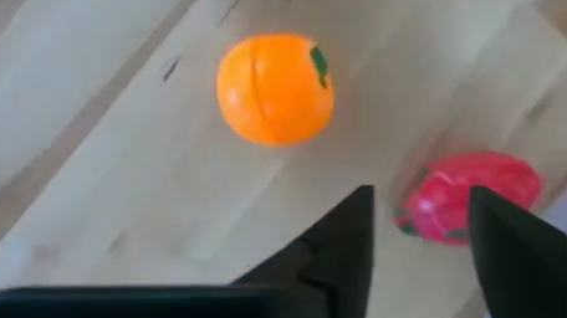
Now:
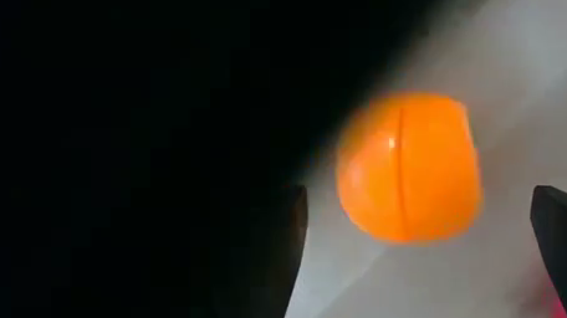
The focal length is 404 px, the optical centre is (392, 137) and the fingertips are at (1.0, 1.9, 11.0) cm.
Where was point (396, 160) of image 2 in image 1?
[252, 78]
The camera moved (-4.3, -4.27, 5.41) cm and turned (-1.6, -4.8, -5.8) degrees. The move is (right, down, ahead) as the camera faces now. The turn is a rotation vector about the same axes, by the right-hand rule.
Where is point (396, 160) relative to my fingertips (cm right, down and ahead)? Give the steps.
In image 1: (252, 78)
Lens distortion: small
With the camera's turn undone = (252, 78) rotated by (1.6, 4.8, 5.8) degrees = (295, 56)
Disparity in y = 56 − 160 = -104 px
Pixels from centre = 56 − 137 = -81 px
Depth = (focal length × move down − pixels from centre × move ahead) / disparity = (404 × (-4.27) − (-81) × 5.41) / (-104) = (-1725.08 − (-438.21)) / (-104) = -1286.87 / (-104) = 12.4 cm
Right of the camera = (x − centre x) × depth / focal length = (396 − 392) × 12.4 / 404 = 0.1 cm
Down from the camera = (y − centre y) × depth / focal length = (160 − 137) × 12.4 / 404 = 0.7 cm
Offset = (right, down, depth) − fingertips = (0.1, 0.7, 12.4) − (1.0, 1.9, 11.0) = (-0.9, -1.2, 1.4) cm
If I closed now, would that point be between the fingertips? no
